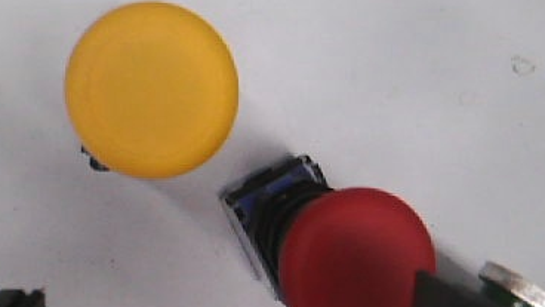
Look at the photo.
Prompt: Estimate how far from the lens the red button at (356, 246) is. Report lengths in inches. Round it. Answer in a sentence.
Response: The camera sees the red button at (356, 246) at a depth of 7 inches.

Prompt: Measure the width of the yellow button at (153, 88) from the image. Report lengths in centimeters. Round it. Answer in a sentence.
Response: The yellow button at (153, 88) has a width of 4 centimeters.

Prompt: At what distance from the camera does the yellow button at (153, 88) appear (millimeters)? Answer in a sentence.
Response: In this image, the depth of the yellow button at (153, 88) is roughly 160 millimeters.

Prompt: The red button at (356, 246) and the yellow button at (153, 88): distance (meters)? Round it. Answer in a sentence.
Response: The yellow button at (153, 88) lies at a distance from the red button at (356, 246) of about 0.06 meters.

